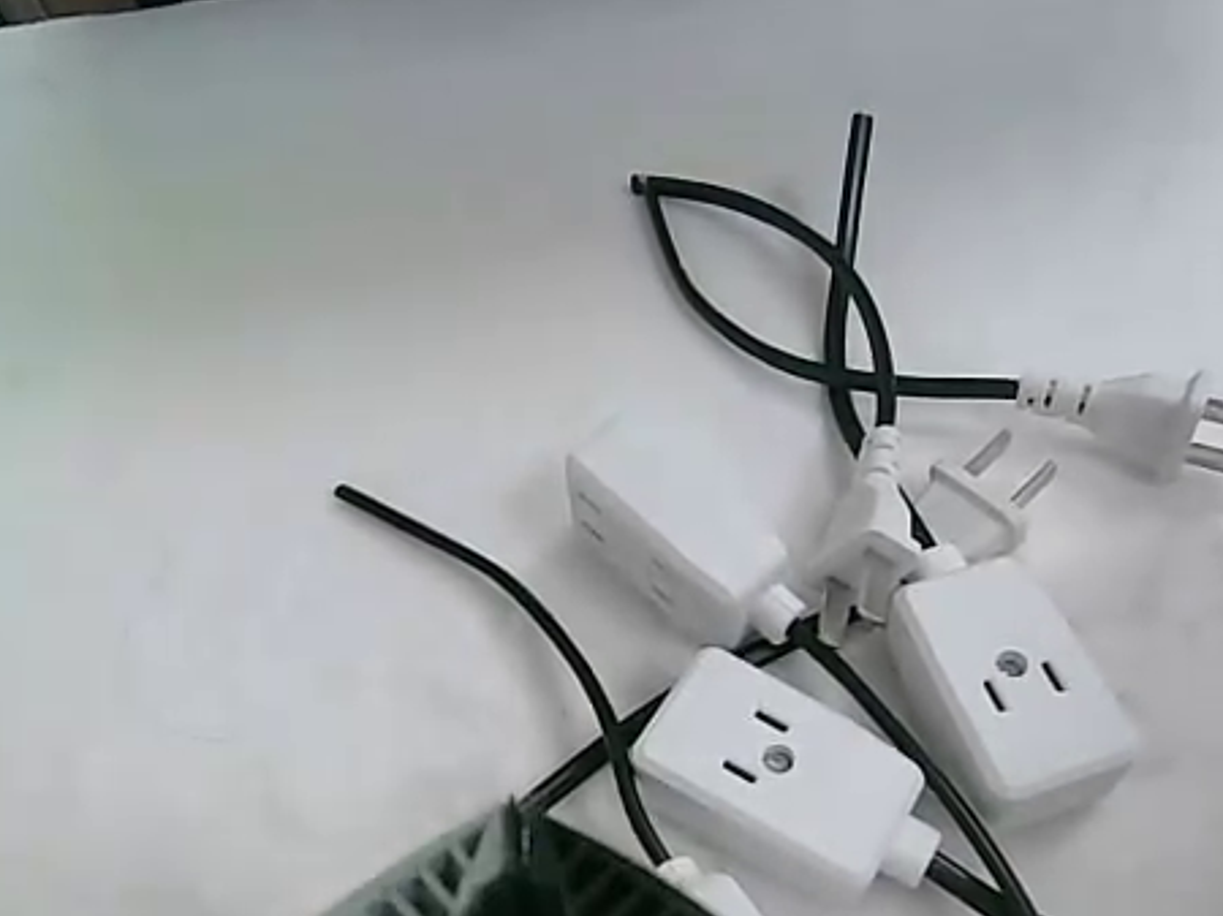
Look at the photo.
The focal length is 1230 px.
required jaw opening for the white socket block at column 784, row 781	2.9 cm.
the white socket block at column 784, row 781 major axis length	5.0 cm.
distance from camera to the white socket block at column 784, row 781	20.6 cm.
